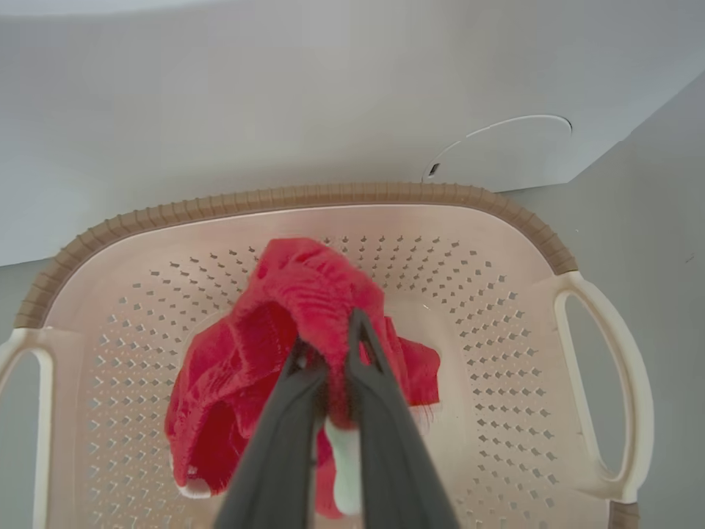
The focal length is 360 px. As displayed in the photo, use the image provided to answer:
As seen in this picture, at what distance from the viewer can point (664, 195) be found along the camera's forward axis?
40.9 cm

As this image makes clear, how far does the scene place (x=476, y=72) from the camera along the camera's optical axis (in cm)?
20.4

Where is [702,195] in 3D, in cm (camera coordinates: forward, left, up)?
(41.8, -41.6, 8.2)

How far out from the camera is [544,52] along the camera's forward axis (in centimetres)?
19.1

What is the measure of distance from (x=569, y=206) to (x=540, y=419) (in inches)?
10.34

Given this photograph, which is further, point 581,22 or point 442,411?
point 442,411

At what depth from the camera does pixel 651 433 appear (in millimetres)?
148

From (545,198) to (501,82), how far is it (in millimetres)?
207

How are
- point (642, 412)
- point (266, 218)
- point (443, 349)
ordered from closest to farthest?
point (642, 412) → point (266, 218) → point (443, 349)

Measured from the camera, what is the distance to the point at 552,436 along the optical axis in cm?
19.5

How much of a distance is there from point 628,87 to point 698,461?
0.37m

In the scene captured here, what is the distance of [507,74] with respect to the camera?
20.7 cm

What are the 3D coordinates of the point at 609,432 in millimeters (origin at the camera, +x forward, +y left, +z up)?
(327, -243, -159)

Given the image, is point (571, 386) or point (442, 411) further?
point (442, 411)

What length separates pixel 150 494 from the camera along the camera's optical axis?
8.25 inches

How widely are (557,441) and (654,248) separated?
12.47 inches

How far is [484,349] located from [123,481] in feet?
0.81

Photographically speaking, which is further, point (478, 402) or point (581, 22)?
point (478, 402)

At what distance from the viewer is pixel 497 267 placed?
0.780 ft

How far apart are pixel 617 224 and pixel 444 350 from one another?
10.16 inches

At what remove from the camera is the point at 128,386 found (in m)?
0.23

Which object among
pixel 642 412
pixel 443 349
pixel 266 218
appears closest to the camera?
pixel 642 412

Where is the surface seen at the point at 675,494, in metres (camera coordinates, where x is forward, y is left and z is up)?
(0.322, -0.312, -0.222)
